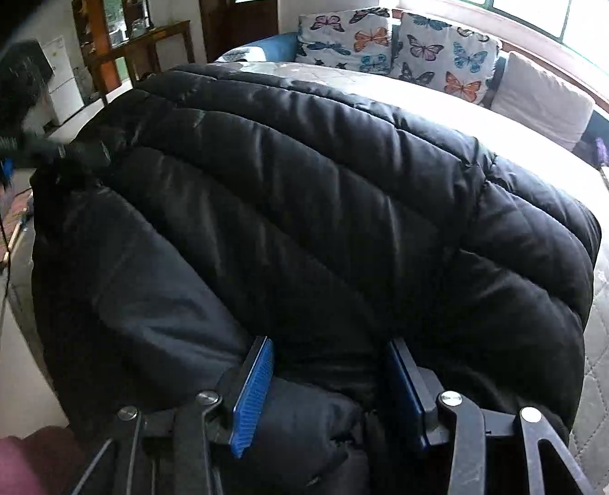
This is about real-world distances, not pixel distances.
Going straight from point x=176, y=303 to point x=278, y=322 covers 0.05 metres.
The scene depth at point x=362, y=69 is 1.39 metres.
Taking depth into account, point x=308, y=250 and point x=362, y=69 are 1.67 metres apart.
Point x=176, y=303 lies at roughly 0.12 metres from the camera.
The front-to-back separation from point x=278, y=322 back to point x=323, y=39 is 1.23 metres.
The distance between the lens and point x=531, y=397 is 0.08 metres.
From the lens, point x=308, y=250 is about 0.13 metres away.
